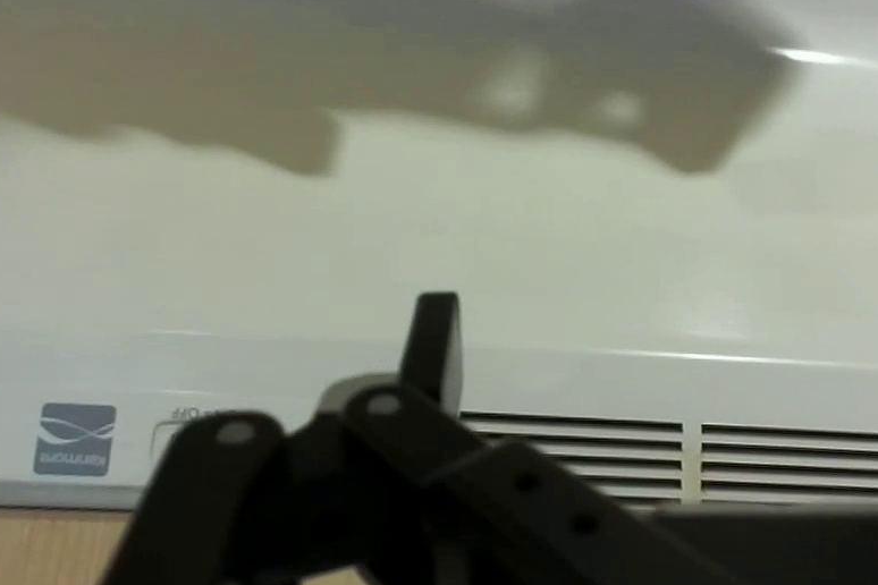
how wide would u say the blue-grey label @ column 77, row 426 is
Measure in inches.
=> Something like 0.9in.
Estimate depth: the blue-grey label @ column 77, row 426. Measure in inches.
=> Estimated at 10.8in.
